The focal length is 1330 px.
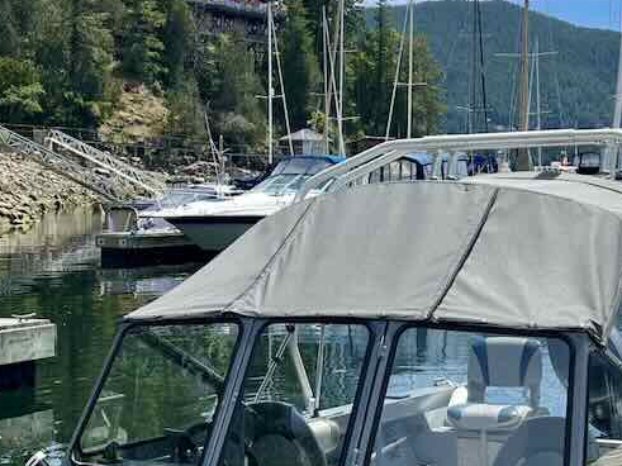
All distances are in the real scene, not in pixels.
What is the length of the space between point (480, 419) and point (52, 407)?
34.1 feet

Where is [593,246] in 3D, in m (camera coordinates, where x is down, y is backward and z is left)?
(0.08, -7.42, -1.58)

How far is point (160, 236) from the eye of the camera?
128 feet

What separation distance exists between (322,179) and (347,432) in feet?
10.4

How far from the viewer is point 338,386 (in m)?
7.53

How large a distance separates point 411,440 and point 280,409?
773mm

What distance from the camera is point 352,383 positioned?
728 centimetres

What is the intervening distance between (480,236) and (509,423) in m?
1.06

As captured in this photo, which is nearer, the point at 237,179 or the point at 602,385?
the point at 602,385

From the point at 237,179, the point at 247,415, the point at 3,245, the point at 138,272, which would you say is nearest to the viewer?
the point at 247,415

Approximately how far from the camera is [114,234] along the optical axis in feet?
131

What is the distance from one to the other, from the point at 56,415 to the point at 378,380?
1025cm

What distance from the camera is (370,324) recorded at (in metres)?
7.15

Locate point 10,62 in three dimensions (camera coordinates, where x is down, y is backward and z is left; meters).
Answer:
(-9.96, -79.02, 17.62)

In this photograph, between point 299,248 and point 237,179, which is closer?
point 299,248

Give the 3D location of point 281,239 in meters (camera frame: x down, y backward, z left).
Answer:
(0.04, -7.97, 0.17)

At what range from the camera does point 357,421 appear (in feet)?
22.6

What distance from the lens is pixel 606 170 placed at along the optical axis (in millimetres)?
18114

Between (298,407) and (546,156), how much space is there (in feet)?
181

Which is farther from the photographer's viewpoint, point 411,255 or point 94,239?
point 94,239

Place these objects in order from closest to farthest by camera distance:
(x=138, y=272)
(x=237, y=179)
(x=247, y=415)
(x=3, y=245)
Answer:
1. (x=247, y=415)
2. (x=138, y=272)
3. (x=3, y=245)
4. (x=237, y=179)

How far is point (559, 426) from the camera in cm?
687

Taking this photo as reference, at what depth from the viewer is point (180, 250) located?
4011 cm
